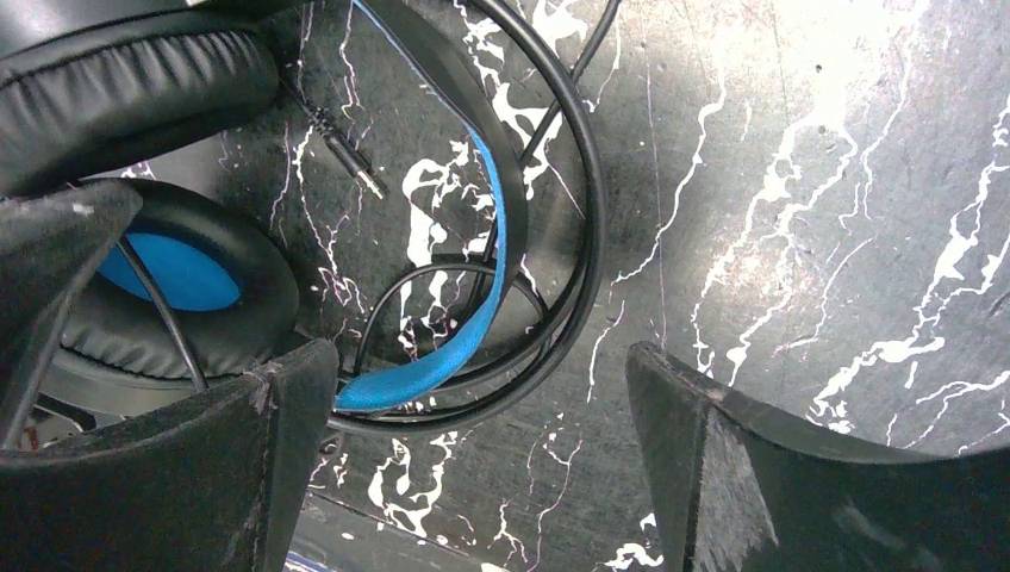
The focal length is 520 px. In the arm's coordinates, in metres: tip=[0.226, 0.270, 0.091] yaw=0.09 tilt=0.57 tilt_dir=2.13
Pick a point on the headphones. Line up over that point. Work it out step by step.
Headphones: at (135, 76)
Where the gripper would land: (535, 267)
Gap right in the picture ≈ -0.096 m
Gap up in the picture ≈ 0.075 m
Picture right, in the arm's axes = (cos(yaw), sin(yaw)) = (cos(0.09), sin(0.09)) = (0.996, 0.090)
Picture up, in the arm's axes = (-sin(yaw), cos(yaw)) = (-0.090, 0.996)
Move = gap right × picture right + gap up × picture up = -0.096 × (0.996, 0.090) + 0.075 × (-0.090, 0.996) = (-0.102, 0.066) m
New position = tip + move = (0.226, 0.270) + (-0.102, 0.066) = (0.124, 0.336) m
Distance to move = √((-0.102)² + 0.066²) = 0.121 m
Lined up to begin with (within 0.02 m)? 0.121 ≥ 0.02, so no
